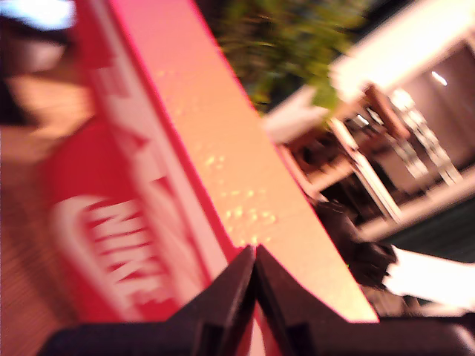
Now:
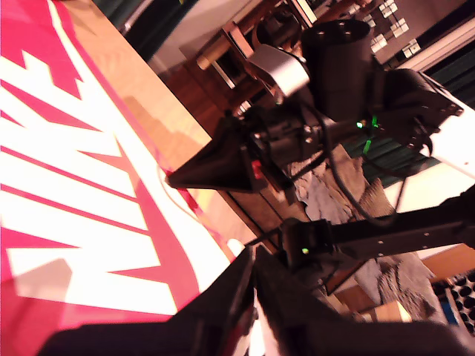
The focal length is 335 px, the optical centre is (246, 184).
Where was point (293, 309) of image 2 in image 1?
on the gripper
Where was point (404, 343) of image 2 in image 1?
on the gripper
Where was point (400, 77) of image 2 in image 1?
moved
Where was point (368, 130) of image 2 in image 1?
moved
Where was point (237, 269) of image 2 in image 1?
on the gripper
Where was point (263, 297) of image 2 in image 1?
on the gripper
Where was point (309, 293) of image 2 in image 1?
on the gripper
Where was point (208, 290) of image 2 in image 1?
on the gripper
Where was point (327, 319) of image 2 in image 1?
on the gripper
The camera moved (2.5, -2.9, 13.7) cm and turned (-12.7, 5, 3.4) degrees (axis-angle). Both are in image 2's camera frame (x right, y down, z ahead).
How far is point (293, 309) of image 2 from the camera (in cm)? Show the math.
Same point in image 1: it moves with the camera, so can't triangulate
Depth by eye ≈ 8.4 cm
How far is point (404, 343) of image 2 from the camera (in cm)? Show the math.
Same point in image 1: it moves with the camera, so can't triangulate
Depth by eye ≈ 5.3 cm
